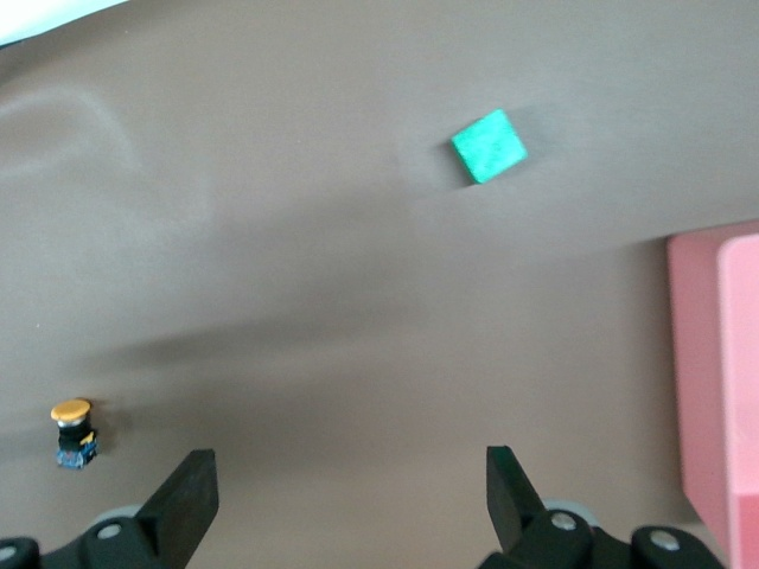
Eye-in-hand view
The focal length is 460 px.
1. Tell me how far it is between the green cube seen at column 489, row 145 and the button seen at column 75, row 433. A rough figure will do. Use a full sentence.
The segment joining the green cube seen at column 489, row 145 and the button seen at column 75, row 433 has a length of 57 cm.
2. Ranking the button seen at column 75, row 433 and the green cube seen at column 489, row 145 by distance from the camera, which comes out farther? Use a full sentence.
When the button seen at column 75, row 433 and the green cube seen at column 489, row 145 are compared by camera distance, the farther is the button.
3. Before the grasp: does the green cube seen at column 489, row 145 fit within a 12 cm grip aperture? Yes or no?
Yes
